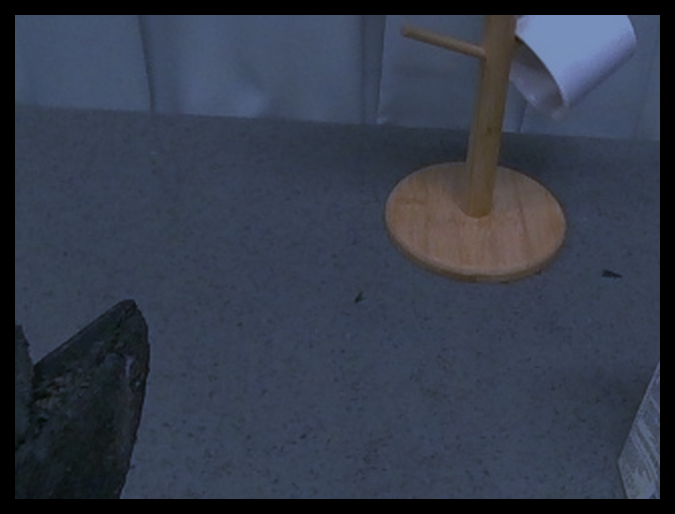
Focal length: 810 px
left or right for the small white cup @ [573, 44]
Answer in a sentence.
To reach the small white cup @ [573, 44], the hand has to go right.
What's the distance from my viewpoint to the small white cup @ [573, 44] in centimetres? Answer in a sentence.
Looking through the camera, the small white cup @ [573, 44] is about 49.7 centimetres away.
